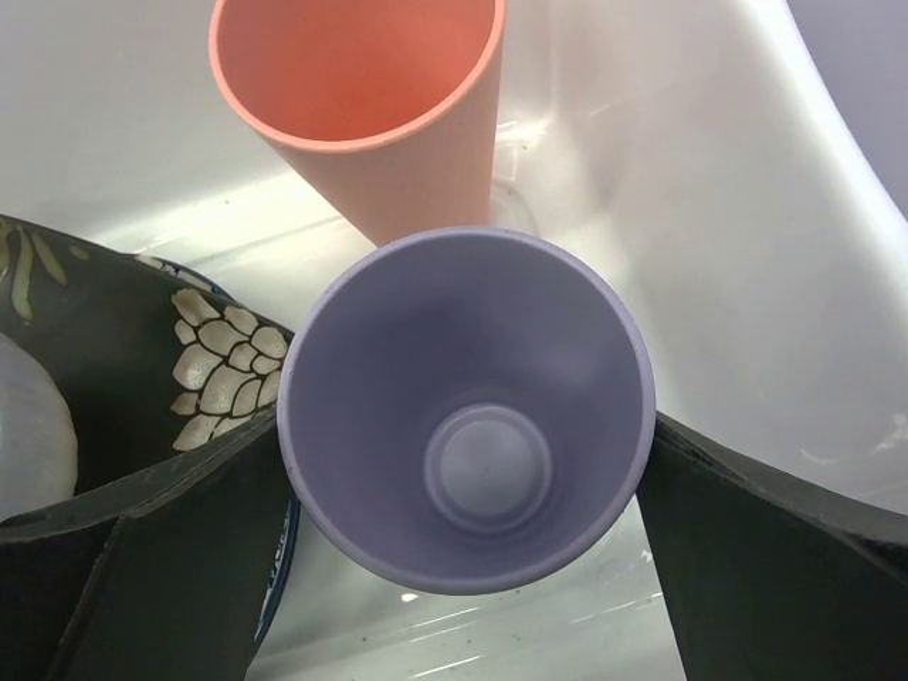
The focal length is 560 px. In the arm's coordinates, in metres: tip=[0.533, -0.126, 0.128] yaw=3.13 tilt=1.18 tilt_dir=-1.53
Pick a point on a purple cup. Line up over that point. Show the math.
Purple cup: pixel (468, 396)
Where the gripper would land: (476, 438)
Offset right in the picture: about -0.002 m
Offset up in the picture: about 0.013 m
Picture right, in the arm's axes = (cos(yaw), sin(yaw)) = (cos(3.13), sin(3.13)) = (-1.000, 0.012)
Picture up, in the arm's axes = (-sin(yaw), cos(yaw)) = (-0.012, -1.000)
Move = offset right * picture right + offset up * picture up = -0.002 * (-1.000, 0.012) + 0.013 * (-0.012, -1.000) = (0.002, -0.013) m
Goal = tip + move = (0.533, -0.126) + (0.002, -0.013) = (0.535, -0.139) m
Length of the move = sqrt(0.002^2 + (-0.013)^2) = 0.013 m
Already lined up (within 0.02 m)? 0.013 < 0.02, so yes
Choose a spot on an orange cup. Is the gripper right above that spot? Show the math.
Orange cup: pixel (371, 92)
Where the gripper would land: (476, 438)
Offset right in the picture: about -0.040 m
Offset up in the picture: about 0.136 m
Picture right, in the arm's axes = (cos(yaw), sin(yaw)) = (cos(3.13), sin(3.13)) = (-1.000, 0.012)
Picture up, in the arm's axes = (-sin(yaw), cos(yaw)) = (-0.012, -1.000)
Move = offset right * picture right + offset up * picture up = -0.040 * (-1.000, 0.012) + 0.136 * (-0.012, -1.000) = (0.038, -0.136) m
Goal = tip + move = (0.533, -0.126) + (0.038, -0.136) = (0.571, -0.262) m
Length of the move = sqrt(0.038^2 + (-0.136)^2) = 0.141 m
Lined up (within 0.02 m)? 0.141 >= 0.02, so no
